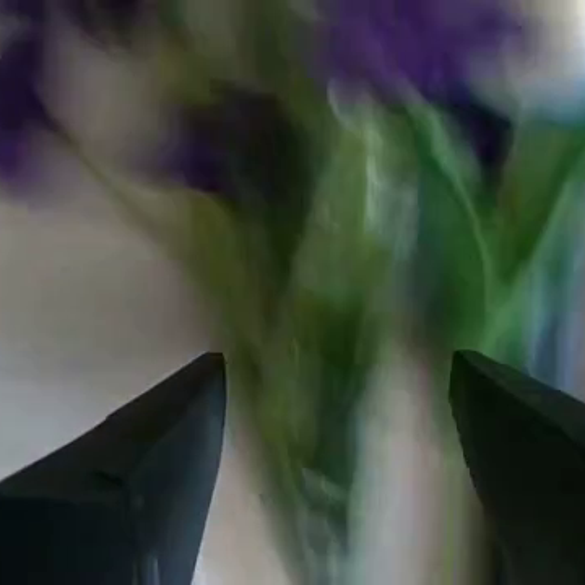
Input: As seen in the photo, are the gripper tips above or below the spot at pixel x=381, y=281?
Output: below
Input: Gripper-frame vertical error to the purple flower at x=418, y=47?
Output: 65 mm up
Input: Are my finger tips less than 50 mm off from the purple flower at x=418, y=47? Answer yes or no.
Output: no
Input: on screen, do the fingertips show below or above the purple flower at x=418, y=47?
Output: below
